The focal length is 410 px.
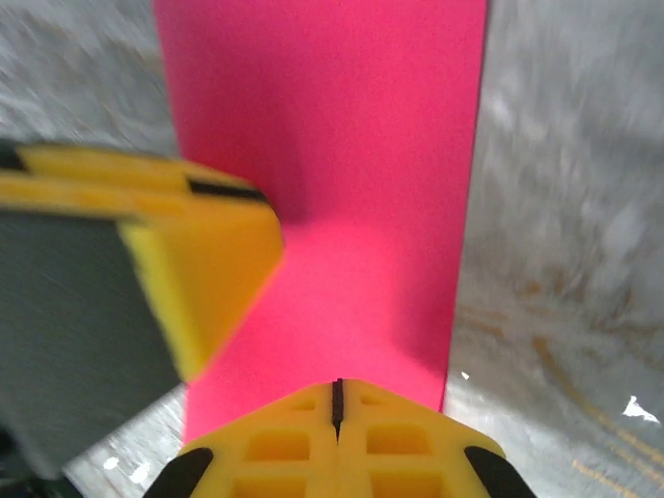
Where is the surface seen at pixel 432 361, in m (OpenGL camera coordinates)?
(0.025, -0.028, -0.102)

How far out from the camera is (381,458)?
6.1 centimetres

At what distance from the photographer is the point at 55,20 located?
0.16 m

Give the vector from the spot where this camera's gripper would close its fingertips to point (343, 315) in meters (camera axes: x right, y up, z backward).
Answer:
(0.002, 0.017, -0.022)

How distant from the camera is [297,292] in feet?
0.40

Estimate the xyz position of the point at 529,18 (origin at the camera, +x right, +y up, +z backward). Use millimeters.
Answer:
(35, 41, -72)

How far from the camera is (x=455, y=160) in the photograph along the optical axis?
86 mm

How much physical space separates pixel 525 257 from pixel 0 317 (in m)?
0.10

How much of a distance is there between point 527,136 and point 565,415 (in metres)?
0.06

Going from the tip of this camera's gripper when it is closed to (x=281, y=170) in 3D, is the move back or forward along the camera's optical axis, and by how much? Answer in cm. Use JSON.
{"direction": "forward", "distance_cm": 2.1}

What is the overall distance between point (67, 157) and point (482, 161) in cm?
10.1

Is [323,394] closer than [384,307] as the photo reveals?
Yes

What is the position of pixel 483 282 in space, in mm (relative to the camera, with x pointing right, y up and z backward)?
(33, -7, -89)

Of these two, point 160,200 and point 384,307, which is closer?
point 160,200

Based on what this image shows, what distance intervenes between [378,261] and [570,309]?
44 mm

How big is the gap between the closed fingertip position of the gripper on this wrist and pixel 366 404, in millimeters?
15

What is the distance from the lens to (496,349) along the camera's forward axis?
91 mm

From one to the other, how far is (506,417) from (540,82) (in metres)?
0.07

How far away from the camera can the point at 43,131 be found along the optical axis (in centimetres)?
19.6

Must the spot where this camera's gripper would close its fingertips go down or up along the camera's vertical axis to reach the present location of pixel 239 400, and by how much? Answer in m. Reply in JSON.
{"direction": "down", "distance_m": 0.023}

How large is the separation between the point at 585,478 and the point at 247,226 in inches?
3.64

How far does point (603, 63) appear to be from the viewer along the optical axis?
0.221ft

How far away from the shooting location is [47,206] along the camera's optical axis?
0.07 meters

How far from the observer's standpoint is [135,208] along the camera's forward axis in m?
0.08
